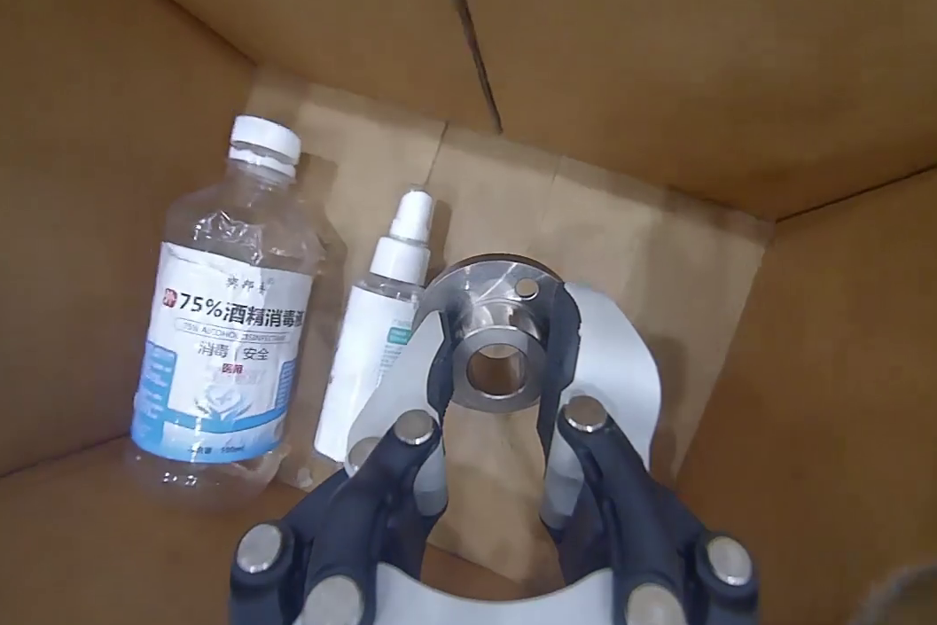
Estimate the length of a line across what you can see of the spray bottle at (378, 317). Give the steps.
Physical span ≈ 13.2 cm
Endpoints: (338, 461), (415, 189)
Span in pixels = √((415 − 338)² + (461 − 189)²) = 283 px
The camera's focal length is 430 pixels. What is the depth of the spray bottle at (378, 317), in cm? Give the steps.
Distance = focal length × physical span / span in pixels = 430 × 13.2 / 283 = 20.1 cm
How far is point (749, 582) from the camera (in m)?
0.063
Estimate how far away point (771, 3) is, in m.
0.079
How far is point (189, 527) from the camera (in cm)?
18.5
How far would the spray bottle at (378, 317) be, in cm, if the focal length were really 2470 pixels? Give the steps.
Distance = focal length × physical span / span in pixels = 2470 × 13.2 / 283 = 115.2 cm
